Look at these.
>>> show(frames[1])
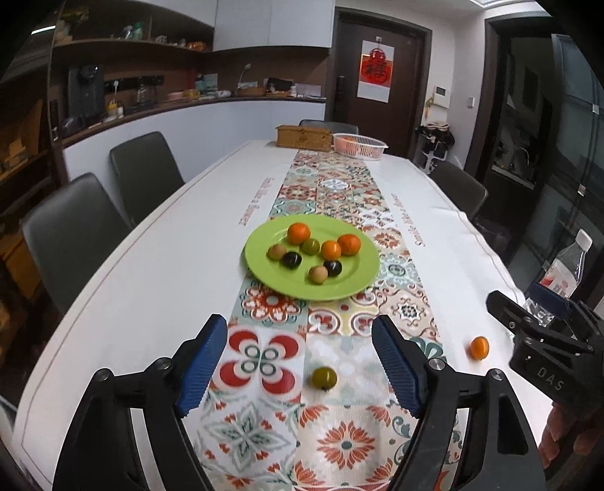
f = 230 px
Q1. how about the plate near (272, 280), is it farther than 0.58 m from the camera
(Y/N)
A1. N

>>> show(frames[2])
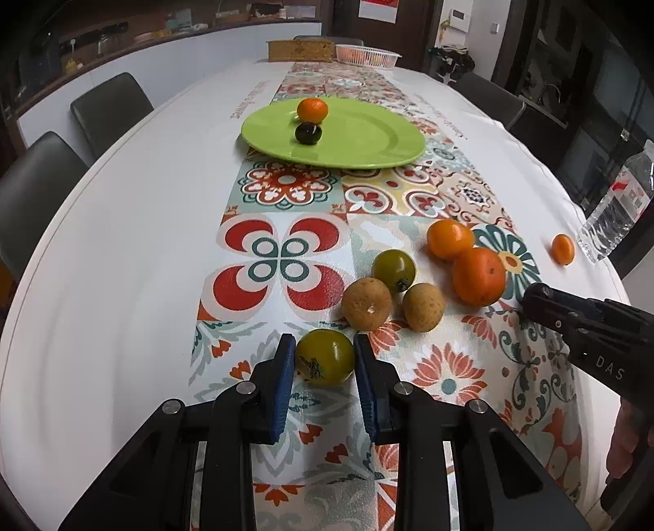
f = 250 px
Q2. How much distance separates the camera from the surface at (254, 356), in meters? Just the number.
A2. 0.128

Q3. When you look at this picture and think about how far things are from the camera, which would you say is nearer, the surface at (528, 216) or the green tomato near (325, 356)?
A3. green tomato near (325, 356)

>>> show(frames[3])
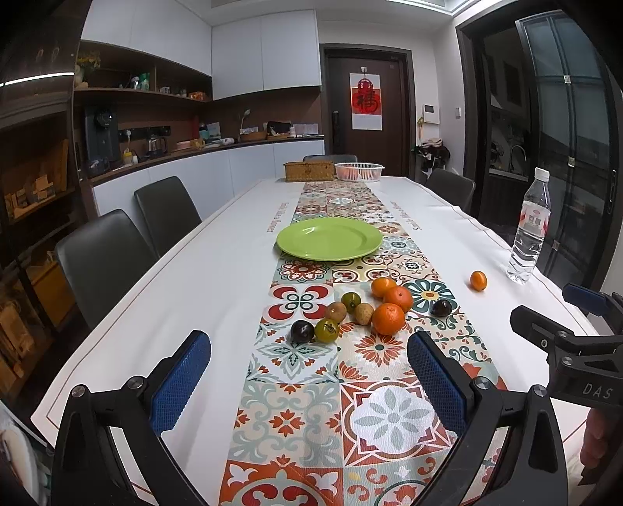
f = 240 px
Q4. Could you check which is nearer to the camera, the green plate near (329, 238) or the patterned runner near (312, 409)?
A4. patterned runner

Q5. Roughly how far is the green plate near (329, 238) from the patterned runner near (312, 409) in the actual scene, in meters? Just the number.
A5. 0.374

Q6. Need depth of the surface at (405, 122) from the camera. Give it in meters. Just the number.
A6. 2.107

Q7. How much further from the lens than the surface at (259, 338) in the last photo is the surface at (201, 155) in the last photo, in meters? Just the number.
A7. 1.190

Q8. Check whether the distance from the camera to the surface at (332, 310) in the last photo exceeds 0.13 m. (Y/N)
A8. Y

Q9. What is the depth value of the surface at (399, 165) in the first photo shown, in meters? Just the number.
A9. 0.953

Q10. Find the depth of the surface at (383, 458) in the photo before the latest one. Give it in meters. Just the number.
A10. 0.101

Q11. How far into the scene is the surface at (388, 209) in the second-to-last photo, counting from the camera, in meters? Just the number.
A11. 0.198

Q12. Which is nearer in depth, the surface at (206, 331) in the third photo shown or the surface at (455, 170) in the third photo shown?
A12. surface at (206, 331) in the third photo shown

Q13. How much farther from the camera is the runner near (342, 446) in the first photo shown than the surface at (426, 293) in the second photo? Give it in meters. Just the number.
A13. 0.036

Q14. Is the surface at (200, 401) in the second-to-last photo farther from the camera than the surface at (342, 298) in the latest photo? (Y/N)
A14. N

